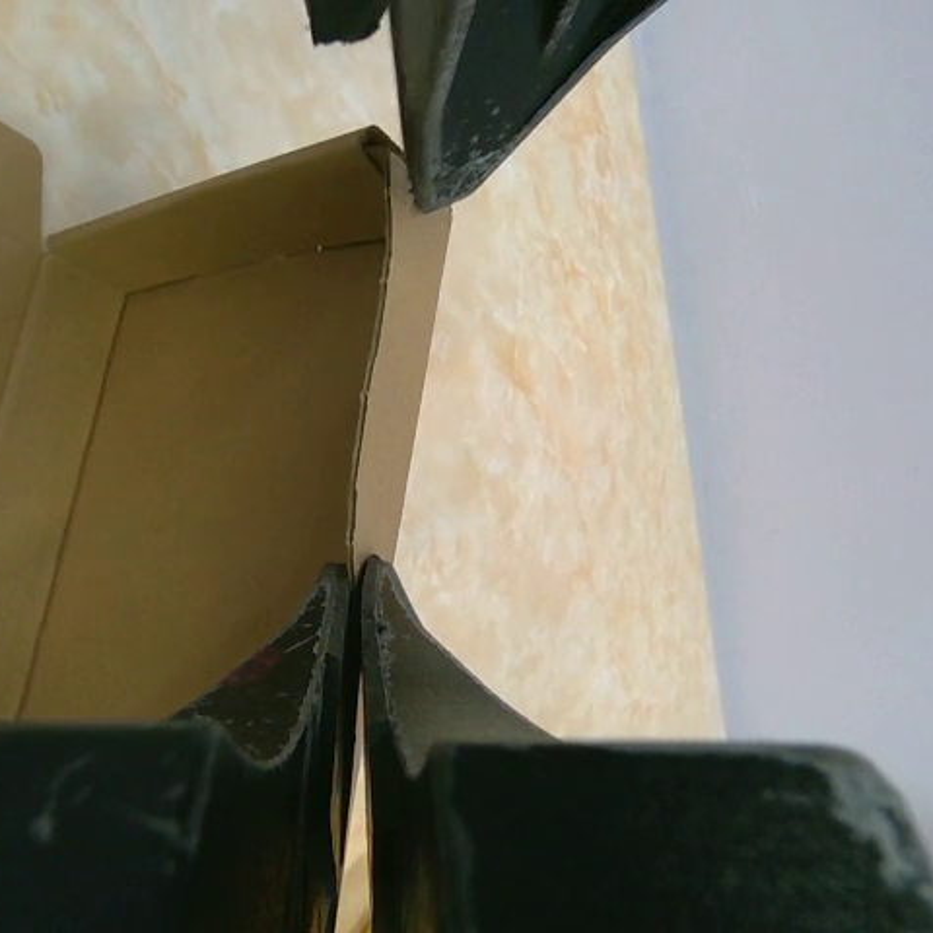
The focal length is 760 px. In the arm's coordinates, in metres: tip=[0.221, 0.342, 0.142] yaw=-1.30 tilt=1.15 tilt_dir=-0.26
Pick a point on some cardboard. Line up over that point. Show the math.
Cardboard: at (61, 475)
Spot straight below the gripper: (44, 546)
Offset right in the picture ≈ 0.004 m
Offset up in the picture ≈ 0.023 m
Picture right, in the arm's axes = (cos(yaw), sin(yaw)) = (cos(-1.30), sin(-1.30)) = (0.267, -0.964)
Picture up, in the arm's axes = (-sin(yaw), cos(yaw)) = (0.964, 0.267)
Move = offset right × picture right + offset up × picture up = 0.004 × (0.267, -0.964) + 0.023 × (0.964, 0.267) = (0.023, 0.002) m
Target = tip + move = (0.221, 0.342) + (0.023, 0.002) = (0.244, 0.344) m
Distance to move = √(0.023² + 0.002²) = 0.023 m
Lined up to begin with (within 0.02 m)? 0.023 ≥ 0.02, so no
